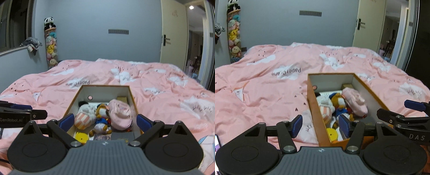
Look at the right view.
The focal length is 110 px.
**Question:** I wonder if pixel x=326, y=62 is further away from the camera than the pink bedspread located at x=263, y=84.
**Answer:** yes

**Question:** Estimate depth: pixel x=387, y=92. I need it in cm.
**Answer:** About 39.7 cm from the camera.

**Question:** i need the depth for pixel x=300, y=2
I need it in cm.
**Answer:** Roughly 144.4 cm.

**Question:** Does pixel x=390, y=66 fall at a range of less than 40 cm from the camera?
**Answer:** no

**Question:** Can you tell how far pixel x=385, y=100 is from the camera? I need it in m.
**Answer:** About 0.360 m.

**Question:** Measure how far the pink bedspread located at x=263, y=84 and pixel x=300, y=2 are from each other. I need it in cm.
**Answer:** Somewhere around 182.1 cm.

